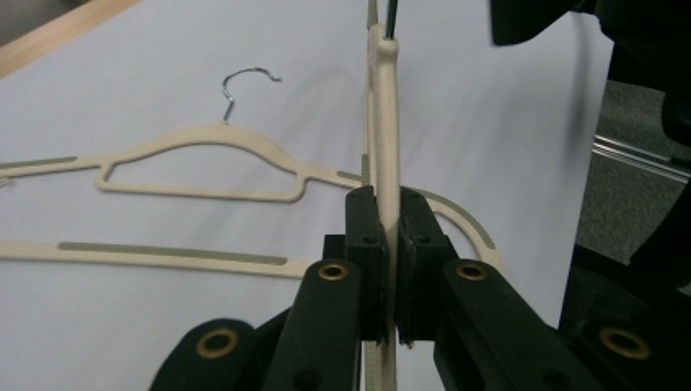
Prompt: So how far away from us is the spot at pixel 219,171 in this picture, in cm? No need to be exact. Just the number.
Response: 27

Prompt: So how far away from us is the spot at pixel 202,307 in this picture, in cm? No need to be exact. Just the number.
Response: 21

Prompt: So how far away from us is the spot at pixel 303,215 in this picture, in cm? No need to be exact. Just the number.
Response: 25

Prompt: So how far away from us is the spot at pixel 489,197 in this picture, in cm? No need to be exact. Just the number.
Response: 26

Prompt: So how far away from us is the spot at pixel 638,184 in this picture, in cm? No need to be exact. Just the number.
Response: 104

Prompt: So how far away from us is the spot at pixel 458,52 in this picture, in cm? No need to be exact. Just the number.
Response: 36

